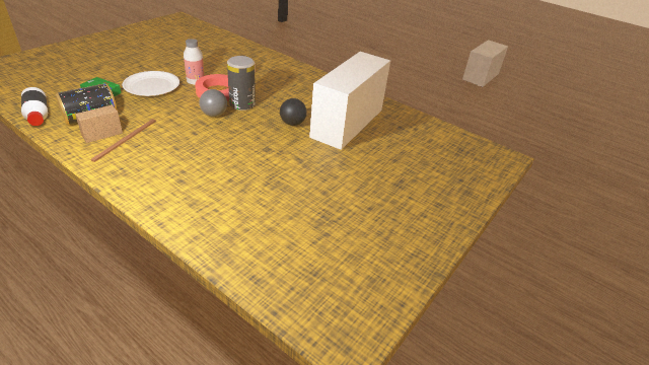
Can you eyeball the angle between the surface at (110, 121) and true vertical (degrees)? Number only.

0

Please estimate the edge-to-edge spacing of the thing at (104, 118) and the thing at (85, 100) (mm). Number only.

31

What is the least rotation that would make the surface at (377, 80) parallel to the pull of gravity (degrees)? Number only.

0

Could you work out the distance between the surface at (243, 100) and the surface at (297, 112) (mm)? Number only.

156

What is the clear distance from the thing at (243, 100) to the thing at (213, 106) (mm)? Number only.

19

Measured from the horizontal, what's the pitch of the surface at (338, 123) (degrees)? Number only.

90

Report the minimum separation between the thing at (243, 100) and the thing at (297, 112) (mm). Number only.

89

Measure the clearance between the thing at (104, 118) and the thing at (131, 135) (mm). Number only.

19

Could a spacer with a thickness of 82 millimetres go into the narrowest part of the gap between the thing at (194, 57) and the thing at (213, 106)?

yes

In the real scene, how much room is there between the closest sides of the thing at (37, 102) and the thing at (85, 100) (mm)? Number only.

24

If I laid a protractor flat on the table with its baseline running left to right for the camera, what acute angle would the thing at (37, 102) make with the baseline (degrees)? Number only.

62

